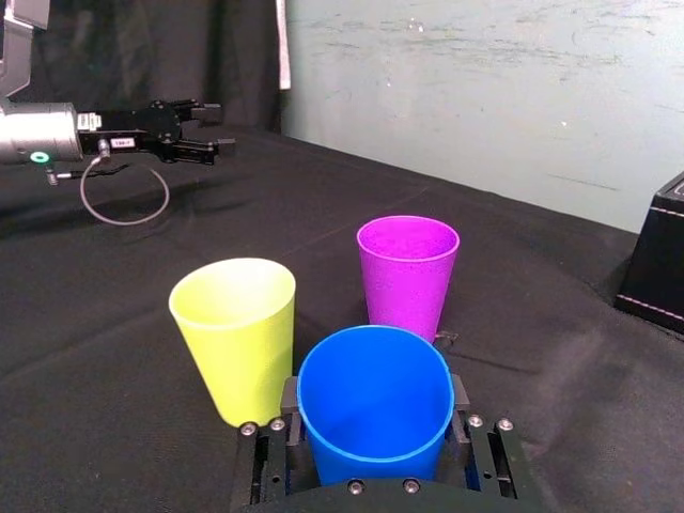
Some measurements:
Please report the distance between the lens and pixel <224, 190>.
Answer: Roughly 57.4 cm.
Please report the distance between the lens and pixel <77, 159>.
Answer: Roughly 41.7 cm.
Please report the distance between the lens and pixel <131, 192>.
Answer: Roughly 57.0 cm.
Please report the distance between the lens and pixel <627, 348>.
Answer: Roughly 28.7 cm.
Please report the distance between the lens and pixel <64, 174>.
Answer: Roughly 44.9 cm.
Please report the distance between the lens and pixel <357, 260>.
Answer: Roughly 40.3 cm.
